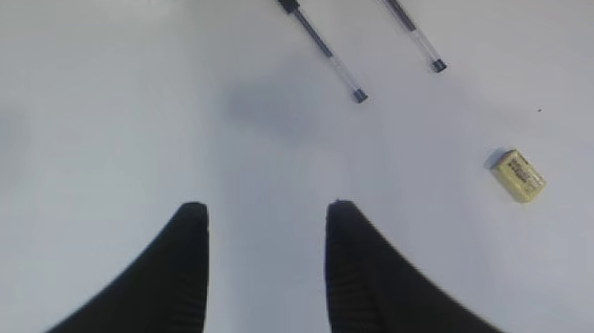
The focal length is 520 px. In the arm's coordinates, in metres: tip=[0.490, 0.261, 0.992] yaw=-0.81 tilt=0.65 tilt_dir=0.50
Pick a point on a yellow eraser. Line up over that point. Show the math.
Yellow eraser: at (521, 175)
Spot straight below the gripper: (195, 237)
Offset right in the picture ≈ 0.227 m
Offset up in the picture ≈ 0.045 m
Picture right, in the arm's axes = (cos(yaw), sin(yaw)) = (cos(-0.81), sin(-0.81)) = (0.689, -0.724)
Picture up, in the arm's axes = (-sin(yaw), cos(yaw)) = (0.724, 0.689)
Move = offset right × picture right + offset up × picture up = 0.227 × (0.689, -0.724) + 0.045 × (0.724, 0.689) = (0.189, -0.133) m
Goal = tip + move = (0.490, 0.261) + (0.189, -0.133) = (0.679, 0.128) m
Length of the move = √(0.189² + (-0.133)²) = 0.231 m
Lined up before moving (within 0.02 m)? 0.231 ≥ 0.02, so no
